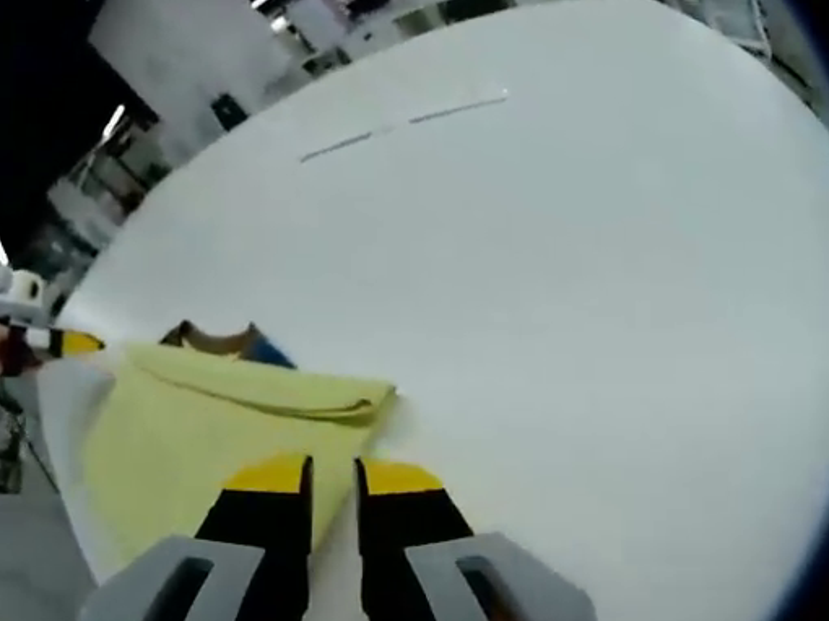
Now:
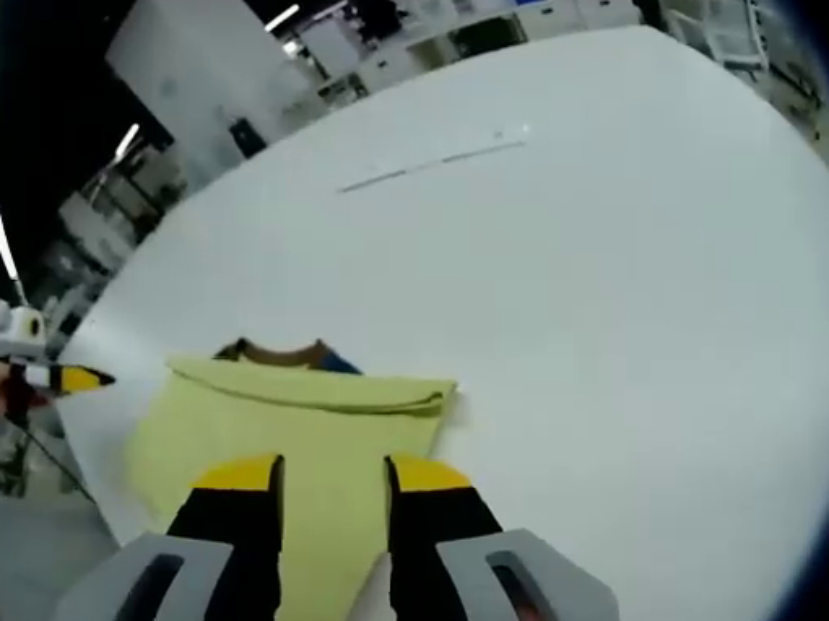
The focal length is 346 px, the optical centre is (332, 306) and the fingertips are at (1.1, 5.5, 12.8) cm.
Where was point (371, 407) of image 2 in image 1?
[301, 409]
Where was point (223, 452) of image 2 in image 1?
[161, 448]
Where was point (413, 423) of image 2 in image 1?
[341, 430]
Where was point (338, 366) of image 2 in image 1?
[271, 357]
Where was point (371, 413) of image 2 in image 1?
[300, 417]
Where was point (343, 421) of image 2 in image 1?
[273, 421]
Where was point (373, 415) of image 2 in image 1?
[301, 419]
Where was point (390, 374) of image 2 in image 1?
[325, 370]
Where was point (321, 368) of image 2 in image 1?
[254, 358]
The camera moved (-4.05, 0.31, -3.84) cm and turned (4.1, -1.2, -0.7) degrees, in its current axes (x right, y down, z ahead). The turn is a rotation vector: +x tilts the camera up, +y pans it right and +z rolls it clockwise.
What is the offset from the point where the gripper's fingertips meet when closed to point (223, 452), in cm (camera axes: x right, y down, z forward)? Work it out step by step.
Same point in image 1: (161, 448)
Lens distortion: too large to triangulate
Depth ~ 27.3 cm
Right of the camera ~ -9.6 cm
Down from the camera ~ 12.8 cm
Offset = (right, down, depth) - fingertips = (-9.6, 12.8, 27.3) - (1.1, 5.5, 12.8) = (-10.7, 7.3, 14.5) cm
If I closed now, would that point be between the fingertips? no
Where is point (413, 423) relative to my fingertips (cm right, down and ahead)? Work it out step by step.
Same point in image 1: (341, 430)
Lens distortion: small
Without the rotation = (341, 430) rotated by (-4.1, 1.2, 0.7) degrees = (347, 459)
Disparity in x = 347 - 413 = -66 px
Pixels from centre = 347 - 332 = 15 px
Depth = (focal length * move right - pixels from centre * move ahead) / disparity = (346 * (-4.05) - 15 * (-3.84)) / (-66) = (-1401.3 - (-57.6)) / (-66) = -1343.7 / (-66) = 20.4 cm
Right of the camera ~ 5.0 cm
Down from the camera ~ 7.3 cm
Offset = (right, down, depth) - fingertips = (5.0, 7.3, 20.4) - (1.1, 5.5, 12.8) = (3.9, 1.8, 7.6) cm
If I closed now, would that point be between the fingertips? no
